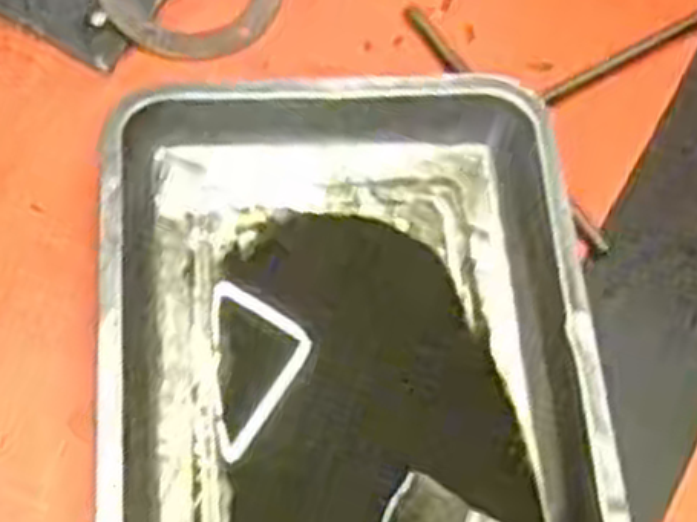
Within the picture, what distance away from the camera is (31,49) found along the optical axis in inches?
28.74

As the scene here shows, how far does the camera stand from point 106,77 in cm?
72.8

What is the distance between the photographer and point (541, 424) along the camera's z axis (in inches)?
24.98

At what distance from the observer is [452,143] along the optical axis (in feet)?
2.311

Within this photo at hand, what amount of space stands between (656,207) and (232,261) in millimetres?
257

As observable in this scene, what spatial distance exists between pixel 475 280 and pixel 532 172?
7.0 centimetres

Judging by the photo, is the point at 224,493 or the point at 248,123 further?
the point at 248,123

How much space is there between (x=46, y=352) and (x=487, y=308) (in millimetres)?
247

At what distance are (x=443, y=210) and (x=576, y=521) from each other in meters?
0.195

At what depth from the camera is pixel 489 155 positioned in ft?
2.294

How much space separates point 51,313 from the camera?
2.162 ft

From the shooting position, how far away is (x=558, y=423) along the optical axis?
0.629 metres

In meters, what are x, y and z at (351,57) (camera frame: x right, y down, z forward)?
(0.001, -0.130, 0.757)

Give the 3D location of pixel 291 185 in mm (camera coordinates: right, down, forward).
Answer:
(-34, -44, 696)

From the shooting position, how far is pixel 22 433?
618mm

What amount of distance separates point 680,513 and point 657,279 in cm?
13.5

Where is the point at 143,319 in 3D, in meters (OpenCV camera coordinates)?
(-0.114, 0.032, 0.651)

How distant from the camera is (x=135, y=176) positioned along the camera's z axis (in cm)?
67.8

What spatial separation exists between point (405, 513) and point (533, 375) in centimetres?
10.3
